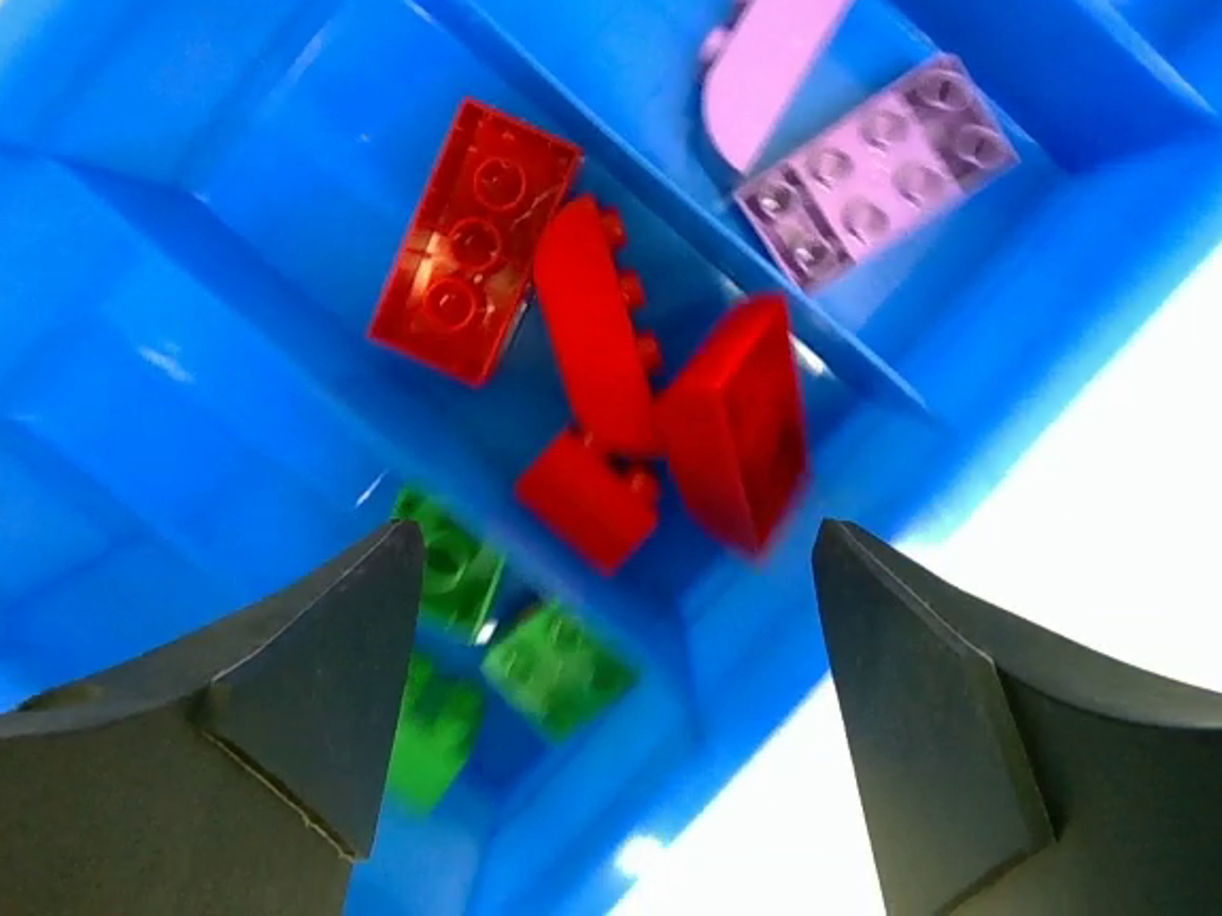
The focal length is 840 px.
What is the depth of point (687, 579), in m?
0.236
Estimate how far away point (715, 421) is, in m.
0.182
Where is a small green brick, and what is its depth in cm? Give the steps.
Location: (440, 708)
Edges: (420, 813), (448, 678)
Apparent span = √((448 - 420)² + (813 - 678)²) = 138 px
True span ≈ 3.5 cm
Depth = focal length × true span / apparent span = 840 × 3.5 / 138 = 21.3 cm
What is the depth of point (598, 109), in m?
0.224
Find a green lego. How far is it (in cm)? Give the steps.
Location: (555, 672)
Edges: (514, 630), (597, 713)
Apparent span = √((597 - 514)² + (713 - 630)²) = 117 px
True span ≈ 3.1 cm
Depth = focal length × true span / apparent span = 840 × 3.1 / 117 = 22.3 cm
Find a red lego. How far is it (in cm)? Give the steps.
Location: (451, 304)
Edges: (426, 361), (525, 124)
Apparent span = √((525 - 426)² + (361 - 124)²) = 257 px
True span ≈ 6.3 cm
Depth = focal length × true span / apparent span = 840 × 6.3 / 257 = 20.6 cm
